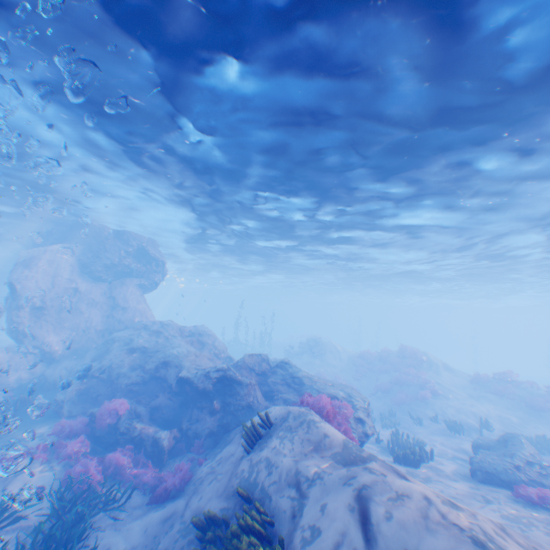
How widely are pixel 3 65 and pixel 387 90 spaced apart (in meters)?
11.0

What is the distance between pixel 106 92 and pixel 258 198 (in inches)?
322

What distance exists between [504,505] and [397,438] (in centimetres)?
666

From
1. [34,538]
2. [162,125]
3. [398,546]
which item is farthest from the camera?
[162,125]

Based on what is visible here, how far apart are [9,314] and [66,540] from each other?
16755mm

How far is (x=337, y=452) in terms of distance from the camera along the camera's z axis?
7137 mm

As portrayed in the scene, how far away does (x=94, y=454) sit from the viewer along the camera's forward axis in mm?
10758

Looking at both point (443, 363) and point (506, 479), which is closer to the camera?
point (506, 479)

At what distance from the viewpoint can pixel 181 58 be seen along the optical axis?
725cm

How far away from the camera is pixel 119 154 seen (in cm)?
1192

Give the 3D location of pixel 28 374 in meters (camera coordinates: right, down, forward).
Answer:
(-14.46, 5.83, 16.16)

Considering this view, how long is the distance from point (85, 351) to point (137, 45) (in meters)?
19.0

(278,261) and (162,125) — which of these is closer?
(162,125)

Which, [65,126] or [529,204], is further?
[529,204]

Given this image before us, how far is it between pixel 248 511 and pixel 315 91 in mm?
10760

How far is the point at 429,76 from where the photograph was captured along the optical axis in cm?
723

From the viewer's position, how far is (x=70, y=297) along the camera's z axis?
19.7m

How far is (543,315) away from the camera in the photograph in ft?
253

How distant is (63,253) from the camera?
2047cm

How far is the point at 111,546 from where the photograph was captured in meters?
7.32

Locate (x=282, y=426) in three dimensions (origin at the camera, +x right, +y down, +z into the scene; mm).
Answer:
(221, 4598, 8336)

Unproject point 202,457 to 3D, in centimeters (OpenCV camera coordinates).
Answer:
(-264, 665, 1001)

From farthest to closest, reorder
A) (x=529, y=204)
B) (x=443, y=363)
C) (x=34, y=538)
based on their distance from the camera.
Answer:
(x=443, y=363) > (x=529, y=204) > (x=34, y=538)
